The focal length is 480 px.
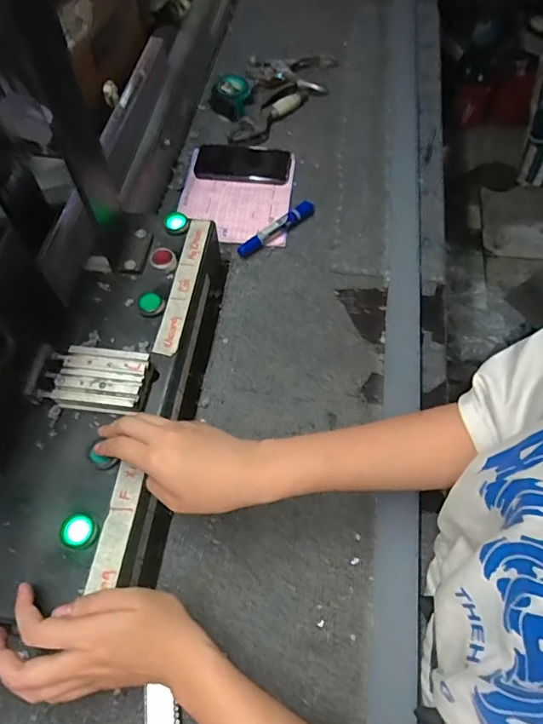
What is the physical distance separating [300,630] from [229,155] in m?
0.671

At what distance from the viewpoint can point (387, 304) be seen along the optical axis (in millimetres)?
625

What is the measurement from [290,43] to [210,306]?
620mm

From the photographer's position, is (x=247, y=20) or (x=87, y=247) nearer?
(x=87, y=247)

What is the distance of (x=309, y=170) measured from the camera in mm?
755

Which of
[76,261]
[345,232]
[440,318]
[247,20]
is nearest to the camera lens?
[76,261]

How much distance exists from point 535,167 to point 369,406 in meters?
1.714

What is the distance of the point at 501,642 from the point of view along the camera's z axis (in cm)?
29.1

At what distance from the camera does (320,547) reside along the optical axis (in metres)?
0.473

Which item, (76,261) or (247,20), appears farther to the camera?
(247,20)

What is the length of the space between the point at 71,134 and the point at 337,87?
1.919 ft

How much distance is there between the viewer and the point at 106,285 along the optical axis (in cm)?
54.2

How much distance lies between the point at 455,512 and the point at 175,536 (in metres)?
0.273

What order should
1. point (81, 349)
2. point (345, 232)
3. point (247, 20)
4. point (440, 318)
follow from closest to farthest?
point (81, 349) < point (440, 318) < point (345, 232) < point (247, 20)

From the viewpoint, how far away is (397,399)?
0.551 metres

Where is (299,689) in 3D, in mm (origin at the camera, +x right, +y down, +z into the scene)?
(24, 283, 417)

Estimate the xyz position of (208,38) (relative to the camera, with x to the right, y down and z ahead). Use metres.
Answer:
(-0.114, -0.579, 0.866)

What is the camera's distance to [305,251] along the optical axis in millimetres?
670

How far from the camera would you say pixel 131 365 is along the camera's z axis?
0.463 meters

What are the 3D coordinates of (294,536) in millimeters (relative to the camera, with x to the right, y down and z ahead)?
(23, 173, 480)

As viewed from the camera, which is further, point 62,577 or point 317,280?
point 317,280

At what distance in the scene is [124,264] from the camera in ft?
1.784

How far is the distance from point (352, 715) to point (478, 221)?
1.845 metres
